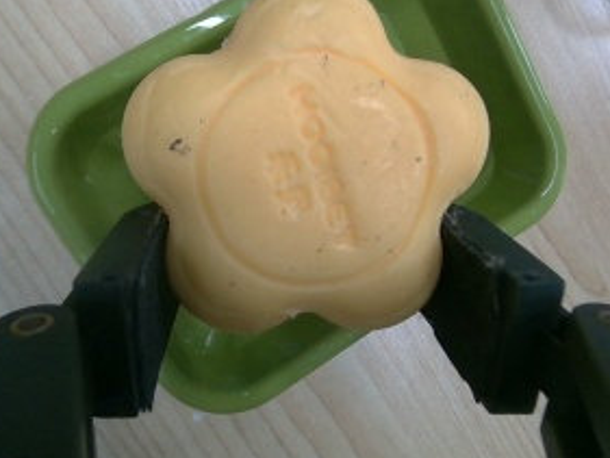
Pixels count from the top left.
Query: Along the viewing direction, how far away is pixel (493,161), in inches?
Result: 6in
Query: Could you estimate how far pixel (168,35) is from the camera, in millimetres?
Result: 107mm
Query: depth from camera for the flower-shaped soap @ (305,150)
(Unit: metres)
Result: 0.06m
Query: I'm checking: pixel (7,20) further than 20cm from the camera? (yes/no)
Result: no
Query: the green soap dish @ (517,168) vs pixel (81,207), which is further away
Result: the green soap dish @ (517,168)
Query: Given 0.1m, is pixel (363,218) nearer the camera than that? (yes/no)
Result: yes
